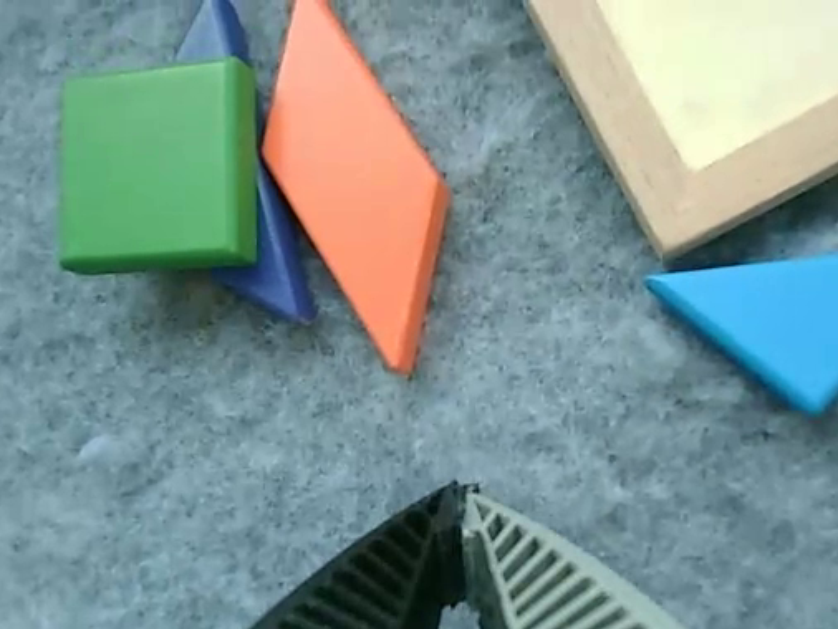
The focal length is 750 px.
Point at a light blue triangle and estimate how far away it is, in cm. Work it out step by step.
Pixel: (810, 308)
Edges: (808, 257), (826, 406)
Size in the image = sqrt((826 - 808)**2 + (406 - 257)**2) = 150 px
Actual size ~ 2.3 cm
Distance = focal length * actual size / size in the image = 750 * 2.3 / 150 = 11.5 cm
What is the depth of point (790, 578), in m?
0.120
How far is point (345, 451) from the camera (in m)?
0.136
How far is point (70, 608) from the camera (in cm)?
14.5
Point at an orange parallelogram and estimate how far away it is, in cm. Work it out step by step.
Pixel: (356, 174)
Edges: (298, 220), (419, 145)
Size in the image = sqrt((419 - 298)**2 + (220 - 145)**2) = 142 px
Actual size ~ 2.5 cm
Distance = focal length * actual size / size in the image = 750 * 2.5 / 142 = 13.2 cm
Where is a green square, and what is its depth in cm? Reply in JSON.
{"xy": [158, 163], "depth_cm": 12.7}
